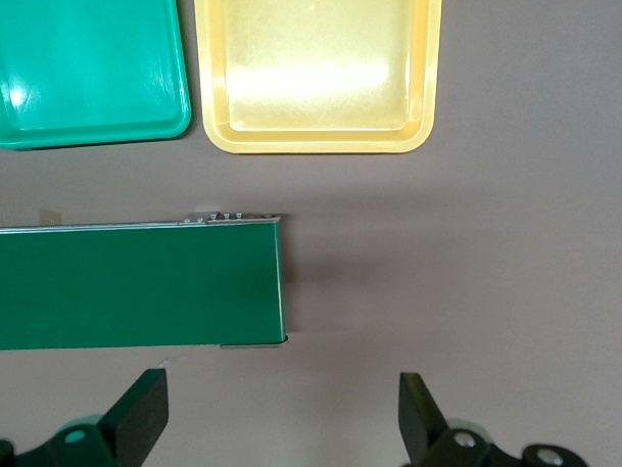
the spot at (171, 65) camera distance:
0.46 m
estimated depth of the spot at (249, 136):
0.48 m
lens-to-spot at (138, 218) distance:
0.52 m
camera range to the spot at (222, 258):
0.46 m
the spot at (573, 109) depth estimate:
0.47 m
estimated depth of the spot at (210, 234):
0.45 m
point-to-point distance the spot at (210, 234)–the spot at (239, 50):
0.22 m
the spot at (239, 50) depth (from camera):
0.46 m
